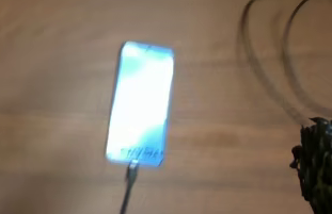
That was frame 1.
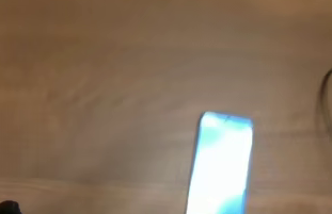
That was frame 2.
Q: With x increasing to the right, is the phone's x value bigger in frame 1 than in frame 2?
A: No.
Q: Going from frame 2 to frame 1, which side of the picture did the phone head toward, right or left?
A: Left.
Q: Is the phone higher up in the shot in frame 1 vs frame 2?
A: Yes.
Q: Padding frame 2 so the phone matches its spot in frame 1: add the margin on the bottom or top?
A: Bottom.
